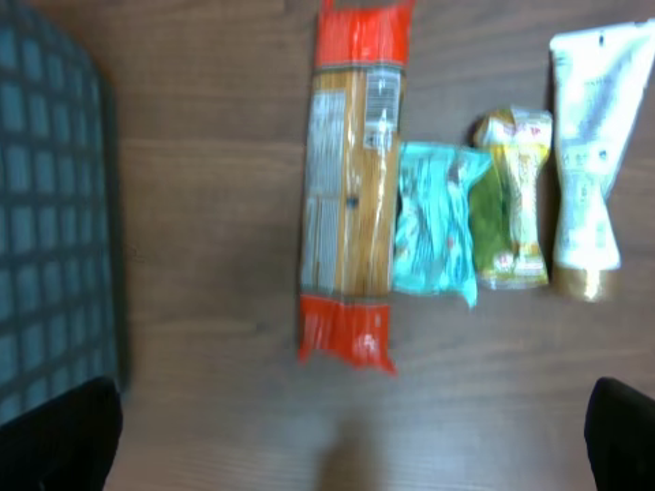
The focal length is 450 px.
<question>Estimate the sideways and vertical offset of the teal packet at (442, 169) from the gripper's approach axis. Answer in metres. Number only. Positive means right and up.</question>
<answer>(0.075, -0.026)</answer>
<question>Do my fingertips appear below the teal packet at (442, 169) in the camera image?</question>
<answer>yes</answer>
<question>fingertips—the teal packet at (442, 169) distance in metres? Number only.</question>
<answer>0.276</answer>
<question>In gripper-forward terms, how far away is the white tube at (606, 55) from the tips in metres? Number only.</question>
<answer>0.301</answer>
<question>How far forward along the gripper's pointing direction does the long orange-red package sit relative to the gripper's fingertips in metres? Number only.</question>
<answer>0.266</answer>
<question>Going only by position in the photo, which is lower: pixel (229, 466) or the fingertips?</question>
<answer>pixel (229, 466)</answer>
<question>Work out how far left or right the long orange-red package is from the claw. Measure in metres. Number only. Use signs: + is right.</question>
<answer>0.004</answer>
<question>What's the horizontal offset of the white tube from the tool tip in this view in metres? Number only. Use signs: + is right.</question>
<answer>0.202</answer>
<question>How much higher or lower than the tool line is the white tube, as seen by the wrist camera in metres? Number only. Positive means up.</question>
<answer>0.056</answer>
